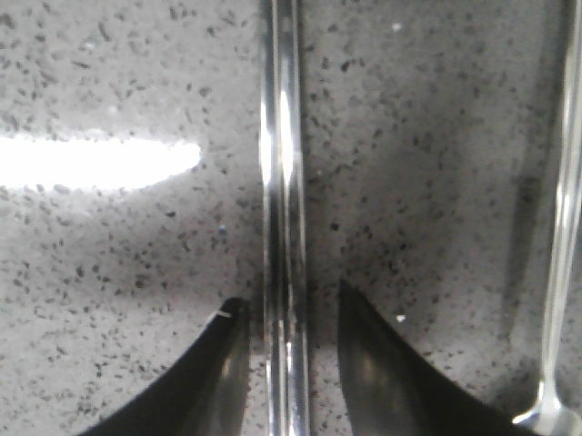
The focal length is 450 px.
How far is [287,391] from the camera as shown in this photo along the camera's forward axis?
0.449 ft

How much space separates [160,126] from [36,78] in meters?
0.029

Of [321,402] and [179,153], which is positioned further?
[321,402]

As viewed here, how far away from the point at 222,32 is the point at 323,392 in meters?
0.106

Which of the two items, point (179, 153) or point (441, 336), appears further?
point (441, 336)

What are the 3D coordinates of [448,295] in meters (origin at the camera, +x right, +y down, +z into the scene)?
(0.047, 0.026, 0.131)

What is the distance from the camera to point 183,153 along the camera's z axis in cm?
11.1

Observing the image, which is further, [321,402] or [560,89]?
[321,402]

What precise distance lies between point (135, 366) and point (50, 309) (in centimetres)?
2.8

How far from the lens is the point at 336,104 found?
0.110 meters

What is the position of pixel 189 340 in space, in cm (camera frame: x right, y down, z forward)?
(-2.8, 3.8, 12.8)

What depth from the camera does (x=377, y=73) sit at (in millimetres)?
109

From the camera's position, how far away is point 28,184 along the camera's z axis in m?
0.110

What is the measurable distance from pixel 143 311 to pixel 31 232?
0.035m

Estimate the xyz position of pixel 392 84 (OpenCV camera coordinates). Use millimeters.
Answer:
(25, -30, 110)

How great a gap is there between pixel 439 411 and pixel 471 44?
3.30 inches

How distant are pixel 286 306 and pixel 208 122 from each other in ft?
0.181

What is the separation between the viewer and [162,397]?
0.234ft

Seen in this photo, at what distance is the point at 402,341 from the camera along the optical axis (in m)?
0.089

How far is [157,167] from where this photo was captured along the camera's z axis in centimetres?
11.1

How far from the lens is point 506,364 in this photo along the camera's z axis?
5.54 inches
